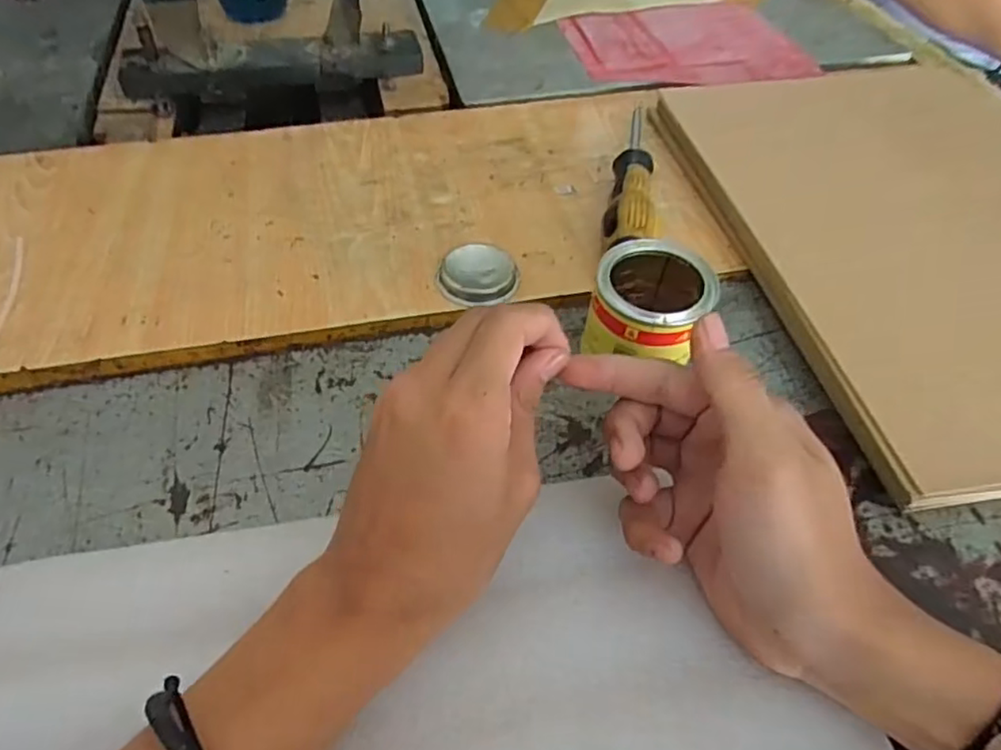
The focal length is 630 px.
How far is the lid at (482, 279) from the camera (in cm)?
37.5
